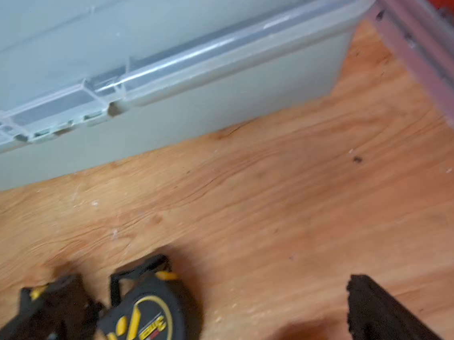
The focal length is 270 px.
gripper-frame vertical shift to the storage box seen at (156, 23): 73 millimetres up
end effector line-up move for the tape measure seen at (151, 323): 50 millimetres left, 109 millimetres down
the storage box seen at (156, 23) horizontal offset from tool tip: 41 millimetres left
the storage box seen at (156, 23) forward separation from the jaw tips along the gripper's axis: 117 millimetres
